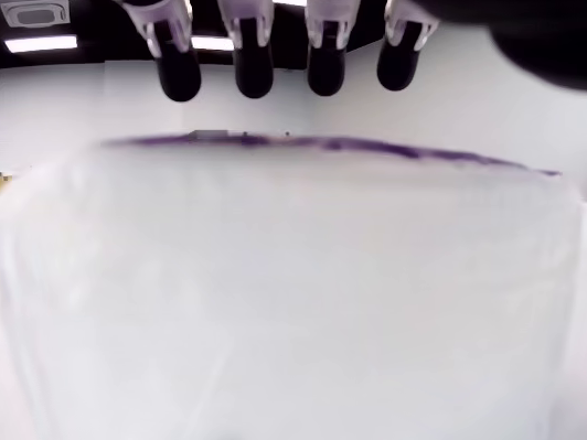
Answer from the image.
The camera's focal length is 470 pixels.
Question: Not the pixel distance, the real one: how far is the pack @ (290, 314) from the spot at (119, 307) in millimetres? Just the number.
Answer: 20

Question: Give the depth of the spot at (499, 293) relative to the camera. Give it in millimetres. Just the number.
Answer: 68

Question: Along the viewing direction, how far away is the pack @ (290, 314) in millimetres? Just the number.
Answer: 54

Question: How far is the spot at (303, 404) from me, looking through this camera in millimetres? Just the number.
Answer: 56

